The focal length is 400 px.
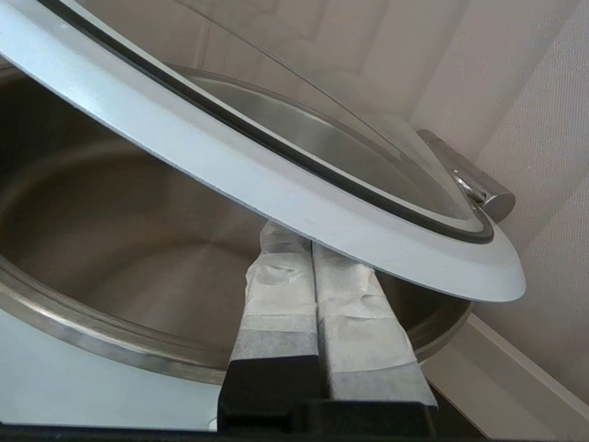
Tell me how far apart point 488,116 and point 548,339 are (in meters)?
0.188

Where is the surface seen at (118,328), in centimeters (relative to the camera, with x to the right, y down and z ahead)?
(-5.2, 3.2, 11.4)

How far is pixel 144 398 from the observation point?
128 millimetres

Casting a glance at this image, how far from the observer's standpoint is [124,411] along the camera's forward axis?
13.3 centimetres

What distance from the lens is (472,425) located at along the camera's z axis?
10.59 inches

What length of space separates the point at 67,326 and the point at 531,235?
333 mm

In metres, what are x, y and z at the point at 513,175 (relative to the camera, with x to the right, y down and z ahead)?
(0.176, -0.036, 0.326)

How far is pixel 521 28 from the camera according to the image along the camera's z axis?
306 millimetres

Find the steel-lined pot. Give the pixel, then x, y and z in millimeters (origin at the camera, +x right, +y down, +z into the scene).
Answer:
(35, 369), at (-92, 52, 135)

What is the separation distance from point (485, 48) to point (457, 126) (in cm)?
6.3

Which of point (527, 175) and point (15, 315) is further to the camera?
point (527, 175)

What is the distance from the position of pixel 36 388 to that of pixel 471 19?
1.248ft

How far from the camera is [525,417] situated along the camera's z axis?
0.947 feet

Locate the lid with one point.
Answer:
(249,165)

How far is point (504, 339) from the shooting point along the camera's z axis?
0.317 m

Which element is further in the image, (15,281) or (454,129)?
(454,129)

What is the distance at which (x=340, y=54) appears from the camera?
427mm

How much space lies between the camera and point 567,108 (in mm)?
294

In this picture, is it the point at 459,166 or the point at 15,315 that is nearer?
the point at 15,315
